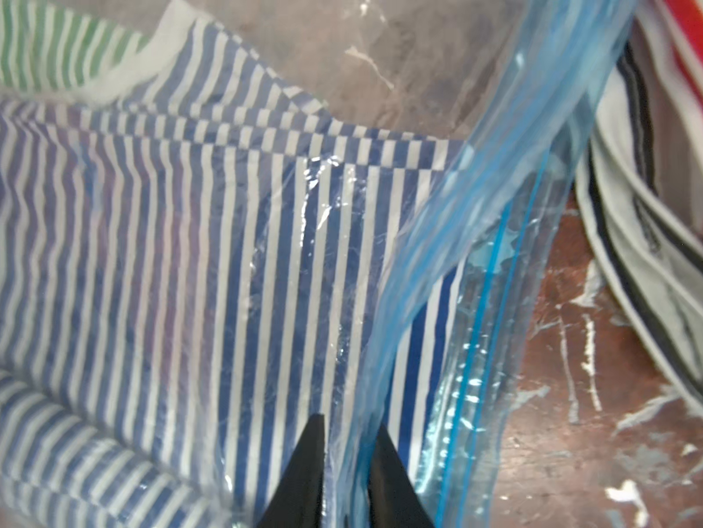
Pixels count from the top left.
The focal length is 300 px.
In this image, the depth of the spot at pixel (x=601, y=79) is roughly 10.2 cm.
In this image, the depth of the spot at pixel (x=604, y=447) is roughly 11.9 cm.
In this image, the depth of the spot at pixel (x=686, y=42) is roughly 8.7 cm.
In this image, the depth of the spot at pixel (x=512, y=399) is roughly 12.3 cm.
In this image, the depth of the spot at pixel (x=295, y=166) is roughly 12.0 cm.
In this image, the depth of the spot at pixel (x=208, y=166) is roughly 12.3 cm.
